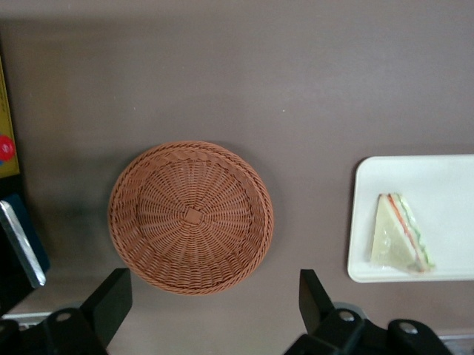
The reddish-brown wicker basket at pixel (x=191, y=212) sits 38.7 cm from the gripper's fingertips.
